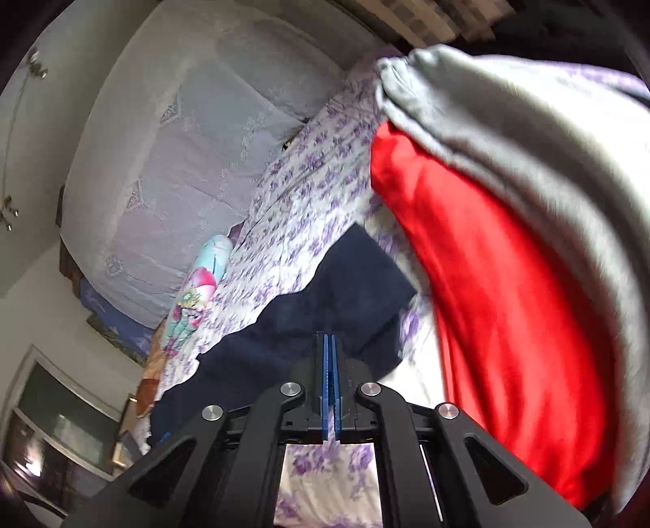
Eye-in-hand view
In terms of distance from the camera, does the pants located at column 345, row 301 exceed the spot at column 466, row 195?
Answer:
Yes.
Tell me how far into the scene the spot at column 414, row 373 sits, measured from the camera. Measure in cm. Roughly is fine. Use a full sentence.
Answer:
In camera coordinates, the spot at column 414, row 373 has a depth of 14 cm.
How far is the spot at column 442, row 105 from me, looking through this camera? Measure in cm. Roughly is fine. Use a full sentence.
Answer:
The spot at column 442, row 105 is at a depth of 21 cm.
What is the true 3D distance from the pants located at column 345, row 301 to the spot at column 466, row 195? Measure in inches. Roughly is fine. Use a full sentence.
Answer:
As the crow flies, the pants located at column 345, row 301 to the spot at column 466, row 195 is 5 in.
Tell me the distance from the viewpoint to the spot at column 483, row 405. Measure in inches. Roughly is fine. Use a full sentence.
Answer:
From the lens, the spot at column 483, row 405 is about 4 in away.
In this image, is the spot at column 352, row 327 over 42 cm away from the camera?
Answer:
No.
